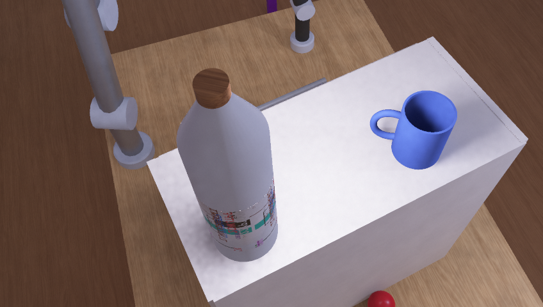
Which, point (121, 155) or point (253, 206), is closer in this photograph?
point (253, 206)

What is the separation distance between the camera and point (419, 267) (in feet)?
3.591

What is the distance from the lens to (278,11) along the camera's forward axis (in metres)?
1.553

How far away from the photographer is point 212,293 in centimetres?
64.0

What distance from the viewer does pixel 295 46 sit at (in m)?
1.443

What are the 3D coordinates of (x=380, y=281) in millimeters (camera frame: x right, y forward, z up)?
(216, 1021, -255)

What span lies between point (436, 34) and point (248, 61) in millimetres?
1289

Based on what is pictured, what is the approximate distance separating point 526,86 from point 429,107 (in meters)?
1.776

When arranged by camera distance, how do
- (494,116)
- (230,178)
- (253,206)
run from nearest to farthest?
1. (230,178)
2. (253,206)
3. (494,116)

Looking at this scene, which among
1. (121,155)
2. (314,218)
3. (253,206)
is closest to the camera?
(253,206)

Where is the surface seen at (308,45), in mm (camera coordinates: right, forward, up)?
(105, 1437, 304)

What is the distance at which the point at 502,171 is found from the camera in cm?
79.1

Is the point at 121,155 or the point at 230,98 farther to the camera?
the point at 121,155

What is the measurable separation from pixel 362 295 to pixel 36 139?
5.537 ft

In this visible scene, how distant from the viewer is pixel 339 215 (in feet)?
2.250

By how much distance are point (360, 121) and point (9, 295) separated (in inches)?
63.99

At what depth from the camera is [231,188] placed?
48.2cm

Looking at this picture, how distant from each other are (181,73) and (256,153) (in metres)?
1.037

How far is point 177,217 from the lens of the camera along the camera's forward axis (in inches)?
27.36

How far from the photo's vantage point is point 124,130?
1181 mm

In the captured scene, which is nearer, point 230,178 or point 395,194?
point 230,178

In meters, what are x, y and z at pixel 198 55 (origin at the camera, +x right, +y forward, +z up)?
(-0.209, 1.476, 0.281)

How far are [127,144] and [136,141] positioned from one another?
0.072ft
